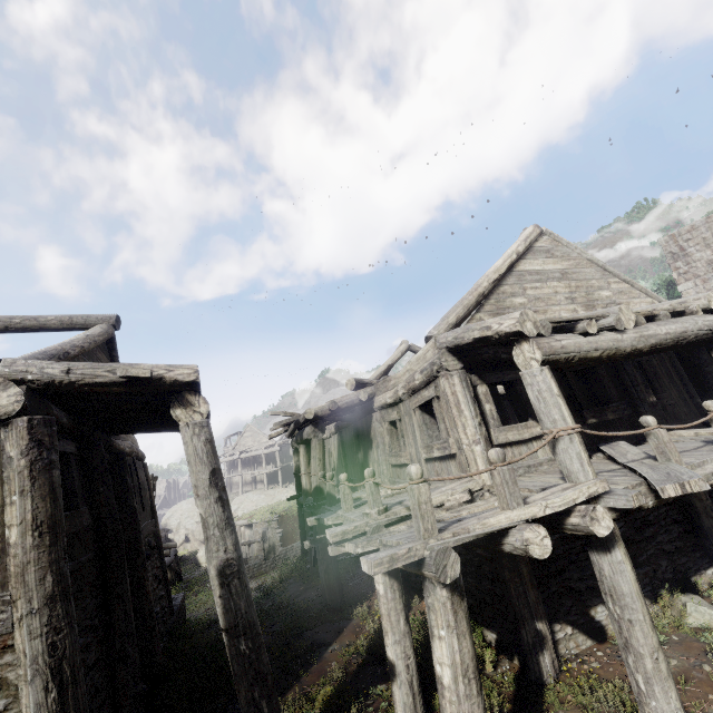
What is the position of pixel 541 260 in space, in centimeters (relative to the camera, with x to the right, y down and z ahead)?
(508, -264, 976)

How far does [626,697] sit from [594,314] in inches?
226

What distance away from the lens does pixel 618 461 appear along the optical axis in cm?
596

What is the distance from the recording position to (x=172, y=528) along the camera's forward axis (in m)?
47.1

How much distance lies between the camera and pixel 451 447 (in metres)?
7.31

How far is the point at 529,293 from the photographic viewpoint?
9.28 meters

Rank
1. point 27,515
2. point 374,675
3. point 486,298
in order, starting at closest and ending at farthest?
point 27,515 → point 374,675 → point 486,298

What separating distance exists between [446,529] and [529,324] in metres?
3.31

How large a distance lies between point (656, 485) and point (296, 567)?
38.3ft

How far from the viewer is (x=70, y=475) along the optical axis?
586 cm

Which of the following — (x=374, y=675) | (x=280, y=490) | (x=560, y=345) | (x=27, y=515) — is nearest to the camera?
(x=27, y=515)

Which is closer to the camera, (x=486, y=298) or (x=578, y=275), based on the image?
(x=486, y=298)

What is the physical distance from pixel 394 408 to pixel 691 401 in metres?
7.69

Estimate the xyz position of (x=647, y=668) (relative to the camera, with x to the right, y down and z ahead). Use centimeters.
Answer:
(324, 347, 396)

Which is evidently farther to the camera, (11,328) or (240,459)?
(240,459)

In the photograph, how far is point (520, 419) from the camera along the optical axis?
773 cm

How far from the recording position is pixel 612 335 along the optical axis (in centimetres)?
596

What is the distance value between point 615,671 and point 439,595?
4.26 metres

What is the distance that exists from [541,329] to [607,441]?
4.02 metres

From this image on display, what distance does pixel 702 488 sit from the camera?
414 centimetres

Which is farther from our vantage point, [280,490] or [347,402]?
[280,490]

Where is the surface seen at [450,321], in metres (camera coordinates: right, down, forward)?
(2.15, -0.80, 8.16)

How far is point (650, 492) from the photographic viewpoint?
4.68m
